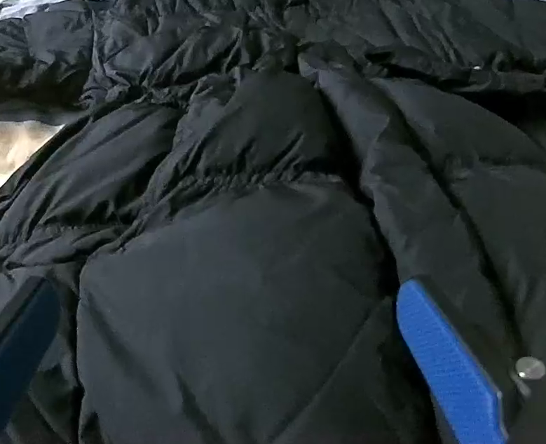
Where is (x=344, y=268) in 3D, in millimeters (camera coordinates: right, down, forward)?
(34, 23, 205)

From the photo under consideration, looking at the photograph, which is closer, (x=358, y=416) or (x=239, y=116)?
(x=358, y=416)

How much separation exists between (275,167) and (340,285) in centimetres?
8.4

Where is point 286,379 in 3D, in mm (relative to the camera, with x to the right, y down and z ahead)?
(6, 65, 171)

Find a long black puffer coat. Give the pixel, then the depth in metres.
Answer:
(235, 175), 0.246 metres

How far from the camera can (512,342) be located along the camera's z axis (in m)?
0.185

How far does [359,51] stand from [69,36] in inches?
12.28

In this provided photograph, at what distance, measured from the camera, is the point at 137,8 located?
43.5cm

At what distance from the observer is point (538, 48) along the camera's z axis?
43.3 centimetres

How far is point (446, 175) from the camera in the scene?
0.259m

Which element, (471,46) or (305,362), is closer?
(305,362)

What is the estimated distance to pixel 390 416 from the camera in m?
0.160

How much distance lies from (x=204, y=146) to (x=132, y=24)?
0.240 m

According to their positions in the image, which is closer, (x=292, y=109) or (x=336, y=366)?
(x=336, y=366)

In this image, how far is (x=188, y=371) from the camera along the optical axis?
0.175m

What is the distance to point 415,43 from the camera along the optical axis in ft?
1.344

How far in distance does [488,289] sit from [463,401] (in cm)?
13.7

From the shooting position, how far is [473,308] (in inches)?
7.44
